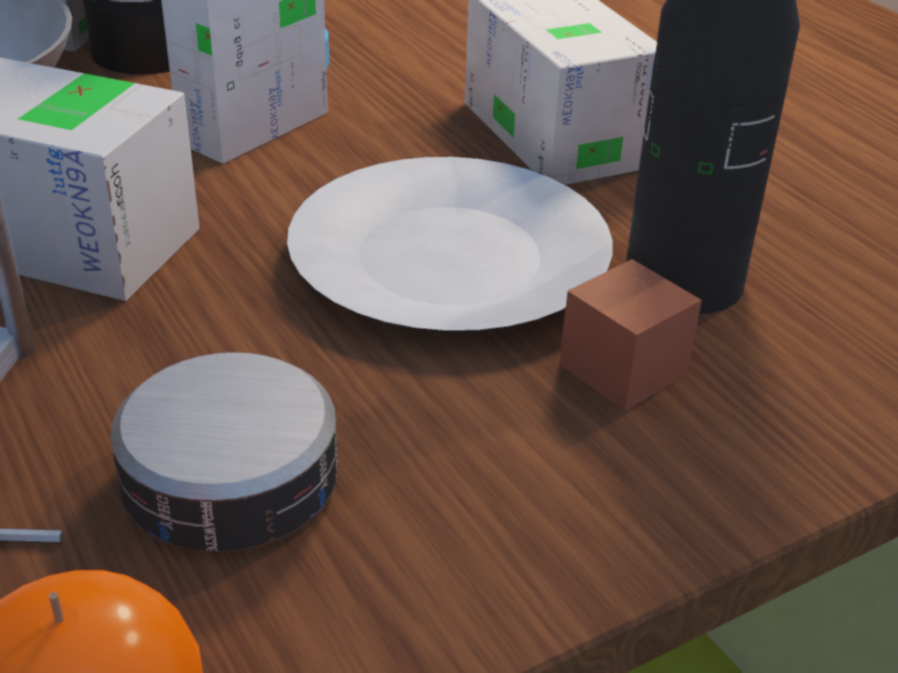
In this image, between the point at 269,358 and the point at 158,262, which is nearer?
the point at 269,358

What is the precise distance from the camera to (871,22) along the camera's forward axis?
887mm

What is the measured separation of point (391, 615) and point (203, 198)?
310 millimetres

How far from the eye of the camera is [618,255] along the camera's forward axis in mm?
620

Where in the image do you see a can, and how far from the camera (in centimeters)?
[225,451], 43.9 centimeters

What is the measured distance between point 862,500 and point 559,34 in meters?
0.317

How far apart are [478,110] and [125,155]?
0.263m

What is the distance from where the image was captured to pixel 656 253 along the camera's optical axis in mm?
568

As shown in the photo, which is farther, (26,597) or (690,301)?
(690,301)

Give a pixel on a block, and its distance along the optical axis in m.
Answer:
(629,333), 0.498 m

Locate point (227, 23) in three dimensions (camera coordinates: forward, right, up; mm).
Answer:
(645, -120, 169)

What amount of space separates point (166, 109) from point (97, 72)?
0.787 ft

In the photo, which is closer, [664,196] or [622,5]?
[664,196]

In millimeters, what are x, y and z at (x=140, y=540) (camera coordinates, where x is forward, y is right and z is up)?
(450, -116, -77)

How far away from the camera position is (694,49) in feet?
1.656

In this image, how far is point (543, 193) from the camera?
0.643 meters

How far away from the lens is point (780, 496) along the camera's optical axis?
479mm

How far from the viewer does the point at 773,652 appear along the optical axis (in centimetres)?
128.0

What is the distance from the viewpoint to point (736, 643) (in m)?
1.336
